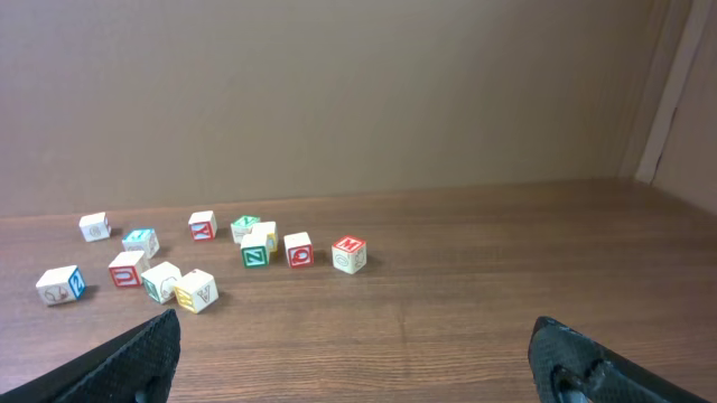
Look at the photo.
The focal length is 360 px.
The pale wooden cube at (x=61, y=284) is located 44 centimetres from the end effector's fingertips.
